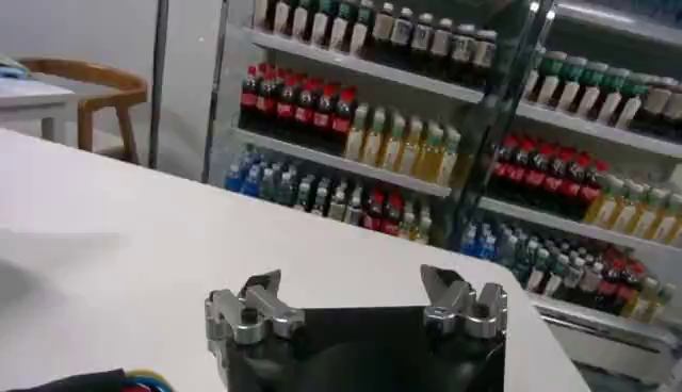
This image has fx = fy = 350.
> Work out how far point (629,373) is from the camera's viewpoint. (in m)
about 1.39 m
> Work out how far point (119,265) is from the camera's viewpoint. (in m)
about 0.40 m
> Work out how far point (291,157) is from the camera's viewpoint. (in m)
about 1.57 m
> Work out how far point (340,200) is from the camera's viewpoint. (in m)
about 1.39 m
> Work out how far point (162,238) is from the camera's viewpoint. (in m)
about 0.47 m
> Work out how far point (480,152) is from the camera's viewpoint. (in m)
about 1.19 m
> From point (162,238), how far is point (480,152) in m?
about 1.02 m
